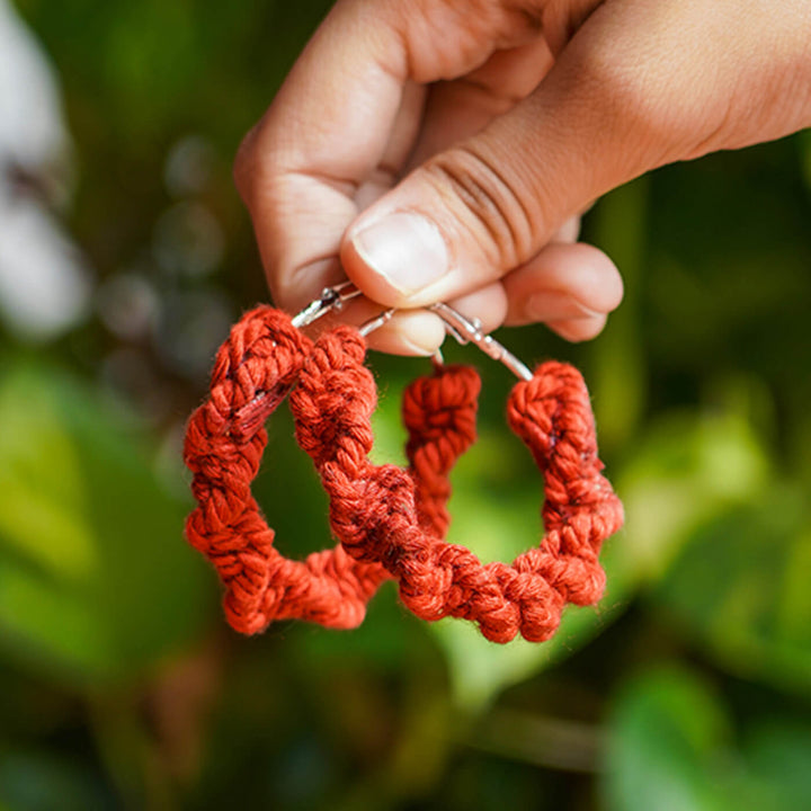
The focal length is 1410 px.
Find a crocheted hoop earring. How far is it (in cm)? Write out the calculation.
Location: (238, 464)
Endpoints: (261, 309), (295, 616)
Apparent size = √((295 - 261)² + (616 - 309)²) = 309 px
Physical size ≈ 4.7 cm
Depth = focal length × physical size / apparent size = 1410 × 4.7 / 309 = 21.4 cm
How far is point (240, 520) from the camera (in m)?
0.213
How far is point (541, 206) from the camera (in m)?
0.230
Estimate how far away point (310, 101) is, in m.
0.244
